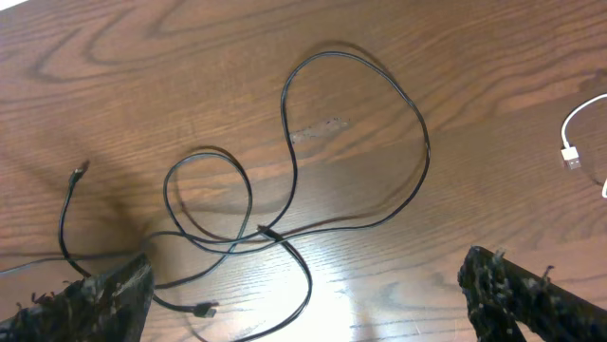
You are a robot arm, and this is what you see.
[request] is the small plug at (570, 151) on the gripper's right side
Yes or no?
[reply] yes
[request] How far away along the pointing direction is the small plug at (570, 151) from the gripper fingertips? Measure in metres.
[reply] 0.286 m
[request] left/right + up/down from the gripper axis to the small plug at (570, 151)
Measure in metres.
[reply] 0.335 m to the right, 0.066 m down
